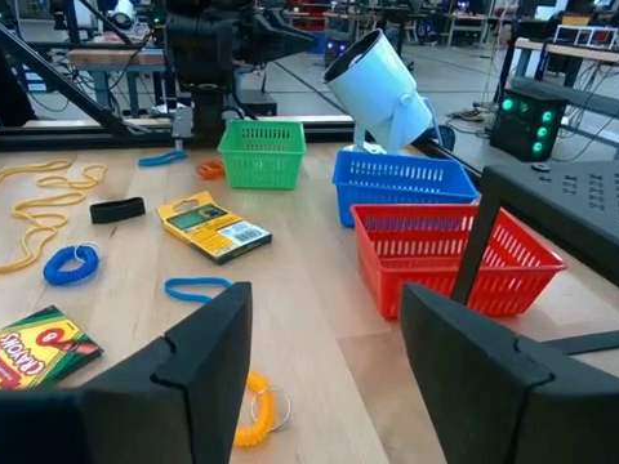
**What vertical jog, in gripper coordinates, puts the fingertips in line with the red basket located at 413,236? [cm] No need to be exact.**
10 centimetres down

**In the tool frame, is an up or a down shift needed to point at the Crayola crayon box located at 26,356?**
Down

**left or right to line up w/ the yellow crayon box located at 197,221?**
Left

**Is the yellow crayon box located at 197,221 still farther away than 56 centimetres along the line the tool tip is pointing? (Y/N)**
N

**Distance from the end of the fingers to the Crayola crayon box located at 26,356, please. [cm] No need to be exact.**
Roughly 27 centimetres

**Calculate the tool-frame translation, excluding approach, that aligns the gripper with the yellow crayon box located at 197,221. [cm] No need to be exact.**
11 centimetres to the left and 10 centimetres down

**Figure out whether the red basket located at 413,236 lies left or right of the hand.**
Right

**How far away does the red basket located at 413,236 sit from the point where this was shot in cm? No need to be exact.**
Roughly 42 centimetres

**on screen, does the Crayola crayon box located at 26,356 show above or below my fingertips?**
Below

